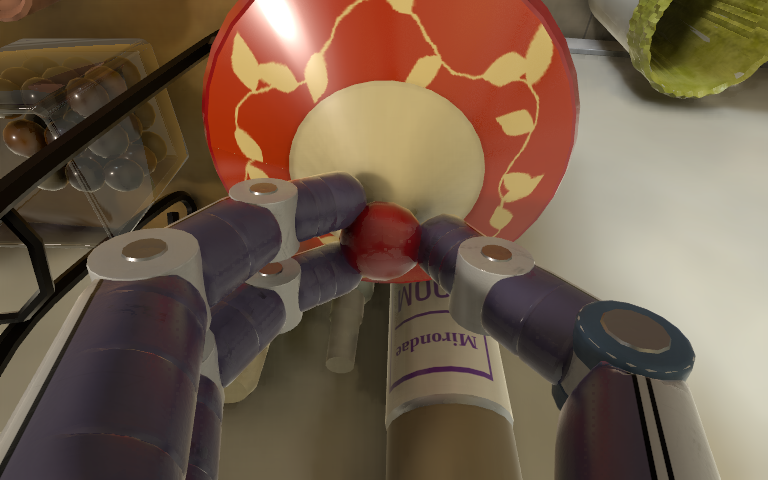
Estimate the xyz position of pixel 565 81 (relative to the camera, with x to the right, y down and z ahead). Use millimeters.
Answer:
(59, -52, 139)

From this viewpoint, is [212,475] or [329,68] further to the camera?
[329,68]

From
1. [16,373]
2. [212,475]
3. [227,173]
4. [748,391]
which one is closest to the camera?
[212,475]

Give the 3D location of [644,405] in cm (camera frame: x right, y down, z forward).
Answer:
(3.9, 2.5, 6.4)

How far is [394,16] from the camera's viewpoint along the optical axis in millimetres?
123

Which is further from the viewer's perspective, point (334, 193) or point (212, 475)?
point (334, 193)

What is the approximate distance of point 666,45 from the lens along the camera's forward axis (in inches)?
32.38

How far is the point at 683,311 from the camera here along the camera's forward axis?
0.367m

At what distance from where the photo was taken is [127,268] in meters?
0.070

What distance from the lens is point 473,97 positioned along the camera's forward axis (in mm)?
133

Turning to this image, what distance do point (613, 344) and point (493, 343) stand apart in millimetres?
161

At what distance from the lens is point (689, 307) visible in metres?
0.371

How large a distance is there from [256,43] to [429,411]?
16.3 centimetres

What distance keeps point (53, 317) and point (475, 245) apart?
1.158 feet

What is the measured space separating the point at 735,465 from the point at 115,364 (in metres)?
0.358

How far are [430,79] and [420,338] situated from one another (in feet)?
0.454

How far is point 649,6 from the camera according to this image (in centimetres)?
64.5

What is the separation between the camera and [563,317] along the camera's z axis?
86mm

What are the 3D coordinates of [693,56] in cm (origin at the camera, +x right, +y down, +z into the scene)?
(55.4, -32.8, 76.5)

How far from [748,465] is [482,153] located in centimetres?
29.0

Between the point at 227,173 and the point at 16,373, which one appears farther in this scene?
the point at 16,373

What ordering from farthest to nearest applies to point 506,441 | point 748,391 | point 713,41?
point 713,41 → point 748,391 → point 506,441

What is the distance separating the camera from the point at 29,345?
304 millimetres
